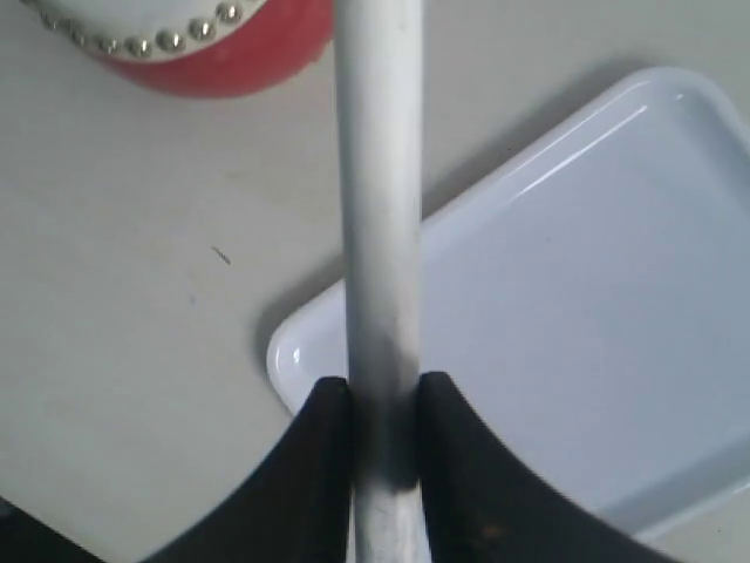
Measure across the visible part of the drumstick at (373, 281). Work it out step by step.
True size ~ 1.3 cm
Edge pixels: (346, 281), (418, 281)
Size in pixels = 418 - 346 = 72 px
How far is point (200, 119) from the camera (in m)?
0.312
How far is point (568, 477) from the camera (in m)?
0.301
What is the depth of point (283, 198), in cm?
31.0
